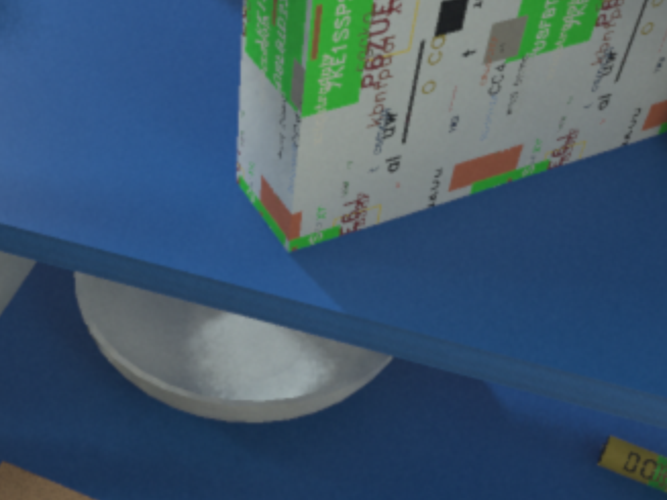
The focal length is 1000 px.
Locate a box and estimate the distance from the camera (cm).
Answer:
[486,31], 28.7 cm

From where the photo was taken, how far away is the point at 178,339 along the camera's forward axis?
1.536 feet

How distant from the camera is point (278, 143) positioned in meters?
0.289

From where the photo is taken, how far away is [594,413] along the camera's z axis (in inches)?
18.42

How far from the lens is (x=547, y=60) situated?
30.9 cm

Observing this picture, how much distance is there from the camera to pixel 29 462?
0.415 metres

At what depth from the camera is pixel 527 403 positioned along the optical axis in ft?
1.536

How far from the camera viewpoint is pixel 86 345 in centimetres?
46.5
